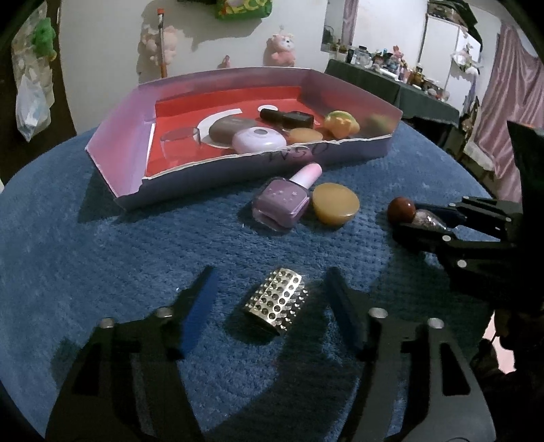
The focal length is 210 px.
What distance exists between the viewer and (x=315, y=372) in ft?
0.287

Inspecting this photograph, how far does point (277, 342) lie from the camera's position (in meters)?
0.099

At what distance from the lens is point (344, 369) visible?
0.289 ft

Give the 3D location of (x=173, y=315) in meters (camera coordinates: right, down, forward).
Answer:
(-0.039, 0.039, 0.071)

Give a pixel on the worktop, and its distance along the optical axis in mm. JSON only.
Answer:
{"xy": [102, 258], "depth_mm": 119}

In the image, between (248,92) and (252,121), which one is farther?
(248,92)

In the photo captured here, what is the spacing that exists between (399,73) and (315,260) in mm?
1913

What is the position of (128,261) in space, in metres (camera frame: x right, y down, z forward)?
(-0.100, 0.031, 0.122)

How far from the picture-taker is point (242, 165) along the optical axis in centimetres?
15.5

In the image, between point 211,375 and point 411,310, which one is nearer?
point 211,375

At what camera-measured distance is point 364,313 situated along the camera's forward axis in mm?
72

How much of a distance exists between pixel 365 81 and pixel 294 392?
4.766 feet

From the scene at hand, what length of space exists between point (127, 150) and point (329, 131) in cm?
24.6

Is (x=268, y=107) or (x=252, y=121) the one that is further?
(x=268, y=107)

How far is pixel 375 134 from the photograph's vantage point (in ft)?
0.829

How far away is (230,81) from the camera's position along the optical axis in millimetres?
291

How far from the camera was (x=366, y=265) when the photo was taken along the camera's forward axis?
135 mm

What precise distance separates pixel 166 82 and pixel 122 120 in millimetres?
125
